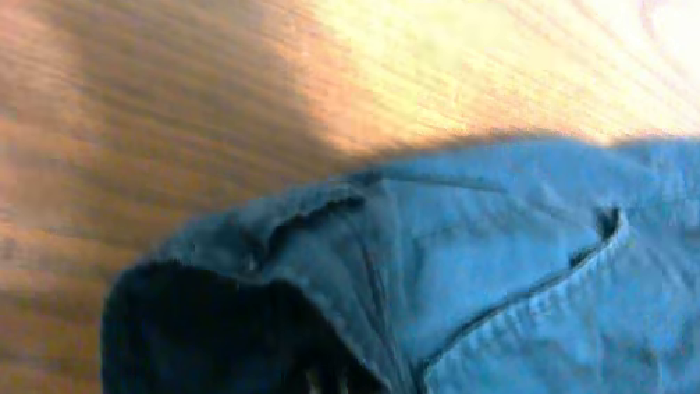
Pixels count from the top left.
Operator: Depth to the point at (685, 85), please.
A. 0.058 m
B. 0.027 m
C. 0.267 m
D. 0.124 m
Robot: C.
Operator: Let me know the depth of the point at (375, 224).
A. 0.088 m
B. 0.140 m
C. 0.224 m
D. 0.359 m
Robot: B.
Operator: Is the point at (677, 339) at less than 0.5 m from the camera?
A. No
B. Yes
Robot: B.
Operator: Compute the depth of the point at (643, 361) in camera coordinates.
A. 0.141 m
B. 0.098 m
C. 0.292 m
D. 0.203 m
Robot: D.
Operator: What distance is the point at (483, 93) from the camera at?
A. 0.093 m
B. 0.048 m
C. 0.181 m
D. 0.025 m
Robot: C.
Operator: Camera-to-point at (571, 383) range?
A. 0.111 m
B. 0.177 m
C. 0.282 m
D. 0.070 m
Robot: B.
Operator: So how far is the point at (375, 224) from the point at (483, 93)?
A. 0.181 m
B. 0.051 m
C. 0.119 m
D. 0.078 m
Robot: D.
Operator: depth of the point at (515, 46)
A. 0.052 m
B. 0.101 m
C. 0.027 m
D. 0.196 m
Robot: D.
